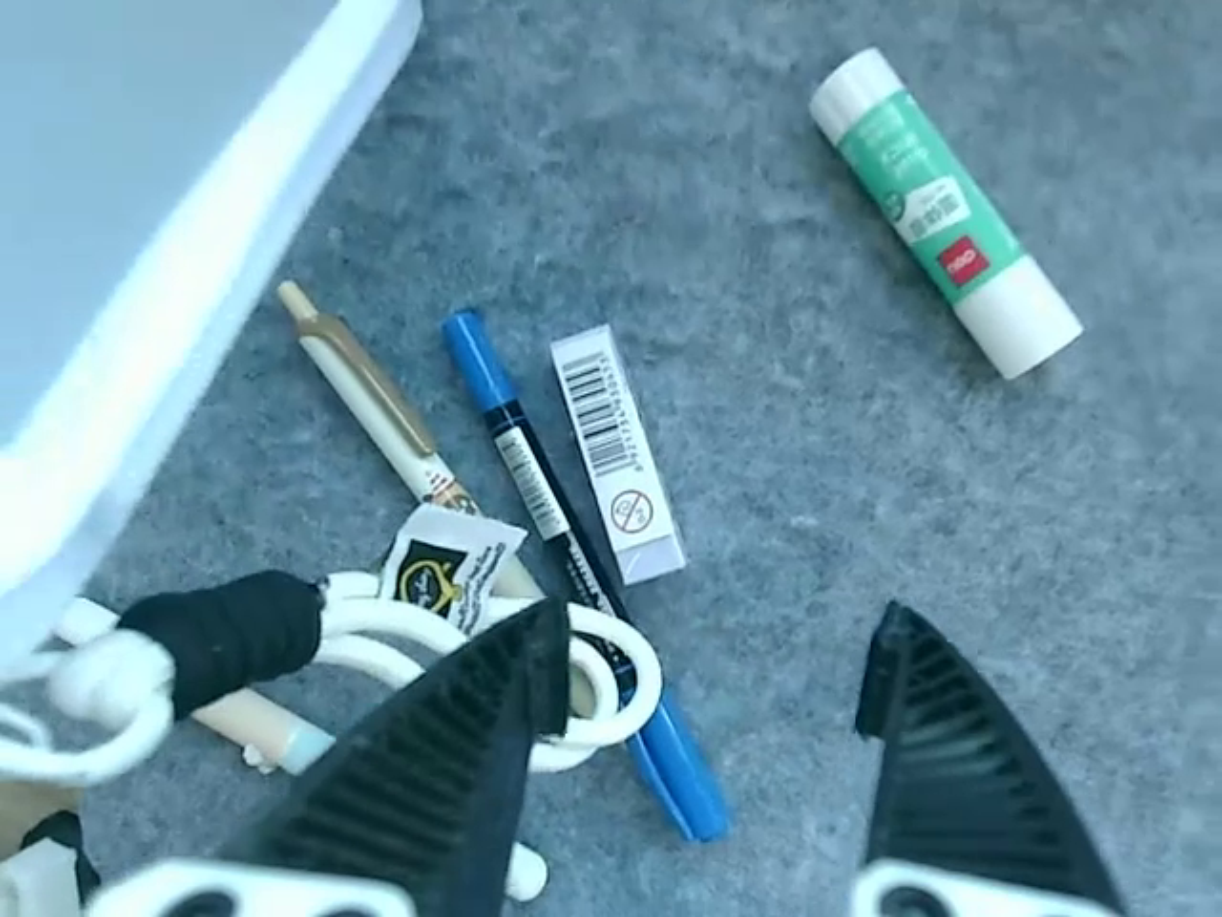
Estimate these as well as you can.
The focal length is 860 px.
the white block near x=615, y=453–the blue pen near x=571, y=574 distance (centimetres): 3.2
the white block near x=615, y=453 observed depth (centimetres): 20.3
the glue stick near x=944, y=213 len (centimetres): 8.3
